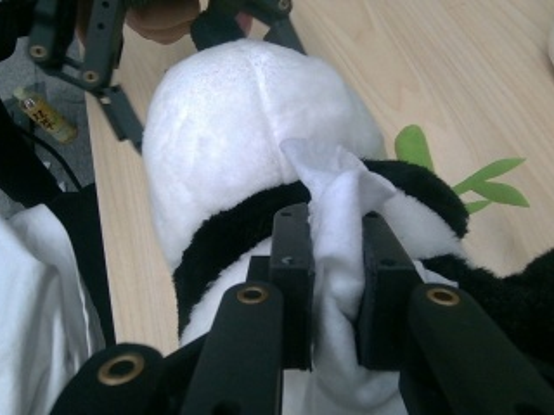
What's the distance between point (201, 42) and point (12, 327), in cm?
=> roughly 25.2 centimetres
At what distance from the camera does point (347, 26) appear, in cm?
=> I'd estimate 32.3 centimetres.
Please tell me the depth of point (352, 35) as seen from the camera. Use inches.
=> Looks like 12.5 inches.
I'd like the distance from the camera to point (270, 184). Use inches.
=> Roughly 4.7 inches from the viewpoint.
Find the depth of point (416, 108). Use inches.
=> Roughly 10.9 inches from the viewpoint.
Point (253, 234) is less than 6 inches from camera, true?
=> Yes.
